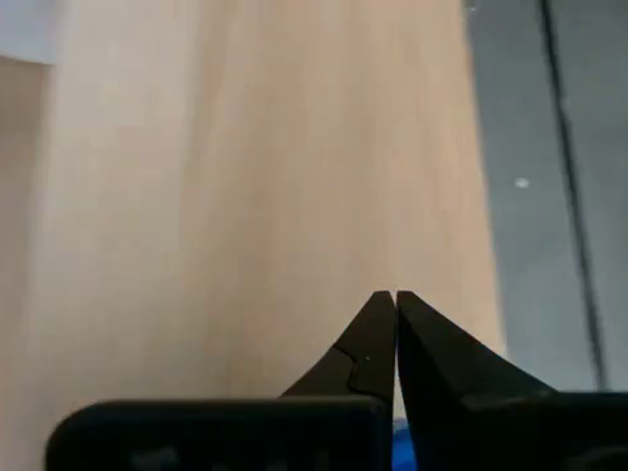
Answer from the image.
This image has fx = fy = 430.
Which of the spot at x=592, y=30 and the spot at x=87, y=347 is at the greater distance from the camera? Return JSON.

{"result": "spot at x=592, y=30"}

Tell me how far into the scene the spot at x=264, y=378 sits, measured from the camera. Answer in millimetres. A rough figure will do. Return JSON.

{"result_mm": 162}

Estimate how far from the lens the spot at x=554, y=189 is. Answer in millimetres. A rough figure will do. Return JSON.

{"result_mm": 1527}

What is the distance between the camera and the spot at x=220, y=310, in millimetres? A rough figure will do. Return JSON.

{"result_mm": 163}

